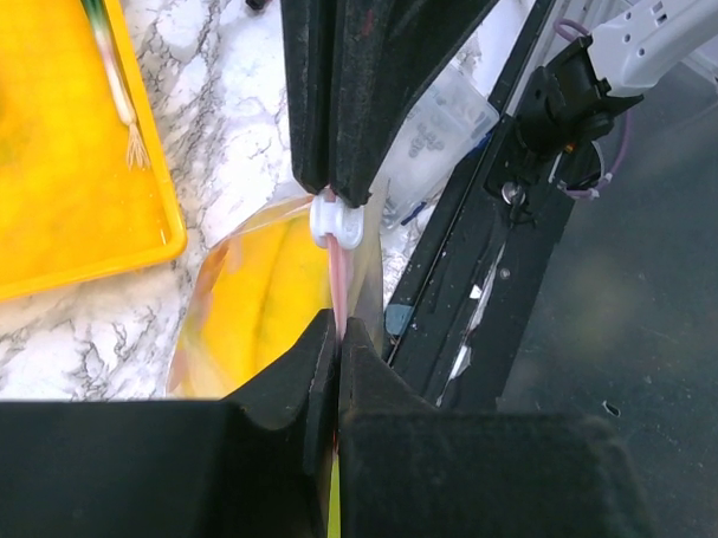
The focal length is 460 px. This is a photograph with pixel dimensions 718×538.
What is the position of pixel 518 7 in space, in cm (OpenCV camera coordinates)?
(21.4, -35.1, 61.7)

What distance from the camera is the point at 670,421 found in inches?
21.31

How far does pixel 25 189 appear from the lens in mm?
411

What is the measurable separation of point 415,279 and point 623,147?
0.355 m

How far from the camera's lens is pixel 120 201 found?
430 millimetres

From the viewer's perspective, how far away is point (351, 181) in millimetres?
104

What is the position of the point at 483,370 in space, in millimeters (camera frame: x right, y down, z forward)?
(132, 108, 492)

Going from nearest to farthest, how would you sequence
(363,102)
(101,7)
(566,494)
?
(566,494)
(363,102)
(101,7)

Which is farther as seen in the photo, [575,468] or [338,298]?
[338,298]

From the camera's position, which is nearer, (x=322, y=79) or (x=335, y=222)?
(x=322, y=79)

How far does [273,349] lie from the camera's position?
0.223 m

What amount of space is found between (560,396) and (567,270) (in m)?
0.147

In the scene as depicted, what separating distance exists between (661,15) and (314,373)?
42.8 cm

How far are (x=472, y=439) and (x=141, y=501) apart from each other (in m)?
0.023

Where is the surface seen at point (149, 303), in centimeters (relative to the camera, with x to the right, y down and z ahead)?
(-19.1, 3.1, 42.1)

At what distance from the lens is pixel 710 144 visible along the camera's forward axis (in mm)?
653

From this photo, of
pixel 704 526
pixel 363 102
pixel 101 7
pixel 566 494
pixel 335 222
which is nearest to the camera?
pixel 566 494

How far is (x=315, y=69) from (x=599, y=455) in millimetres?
86

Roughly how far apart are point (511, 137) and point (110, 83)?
437mm

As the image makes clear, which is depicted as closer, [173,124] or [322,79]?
[322,79]

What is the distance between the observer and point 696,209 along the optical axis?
621mm

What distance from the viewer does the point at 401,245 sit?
0.500m

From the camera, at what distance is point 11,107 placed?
0.422 metres
